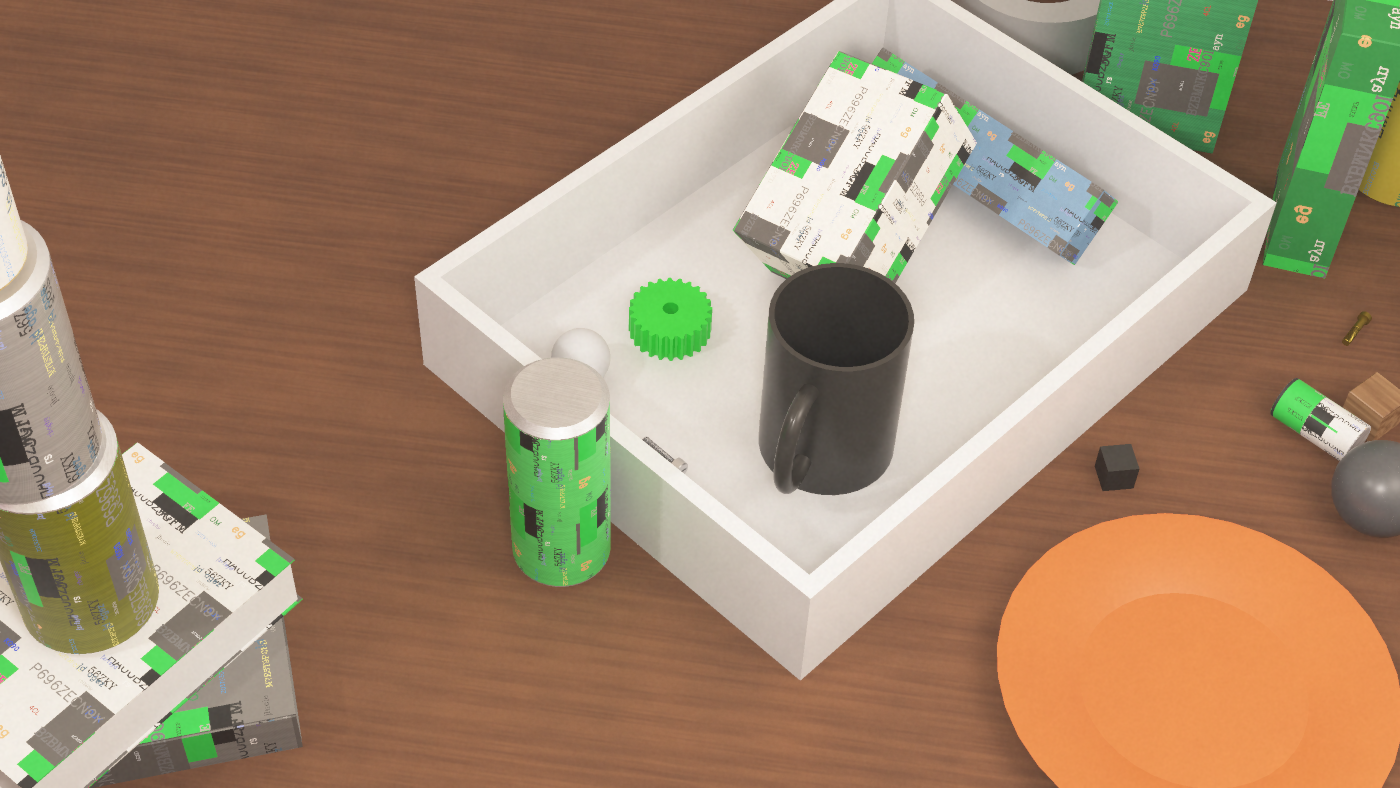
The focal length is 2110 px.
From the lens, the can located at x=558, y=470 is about 1.05 m away.
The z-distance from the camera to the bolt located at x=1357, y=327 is 1.26 m.
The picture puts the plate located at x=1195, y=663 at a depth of 1.11 m.
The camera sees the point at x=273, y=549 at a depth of 1.06 m.
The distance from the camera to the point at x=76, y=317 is 1.24 m.
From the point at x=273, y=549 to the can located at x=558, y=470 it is 0.15 m.
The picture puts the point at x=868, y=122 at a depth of 1.21 m.
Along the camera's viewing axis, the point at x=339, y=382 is 1.22 m out.
